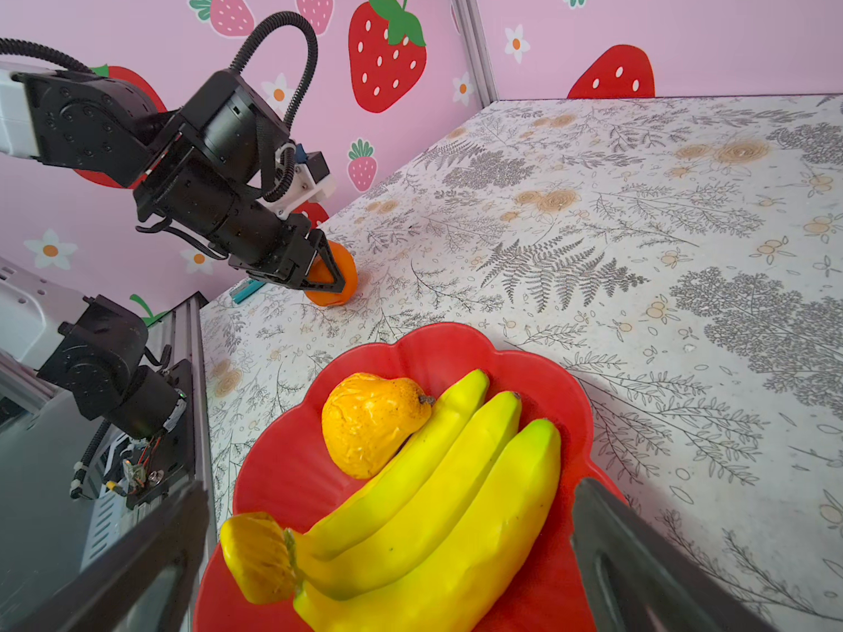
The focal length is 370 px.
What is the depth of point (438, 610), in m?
0.179
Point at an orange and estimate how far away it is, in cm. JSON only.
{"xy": [347, 276], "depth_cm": 45.1}
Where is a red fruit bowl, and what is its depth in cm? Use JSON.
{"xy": [279, 485], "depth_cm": 28.1}
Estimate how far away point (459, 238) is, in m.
0.479
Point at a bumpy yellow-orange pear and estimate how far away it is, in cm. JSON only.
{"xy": [365, 421], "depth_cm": 25.0}
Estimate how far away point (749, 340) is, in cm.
24.6
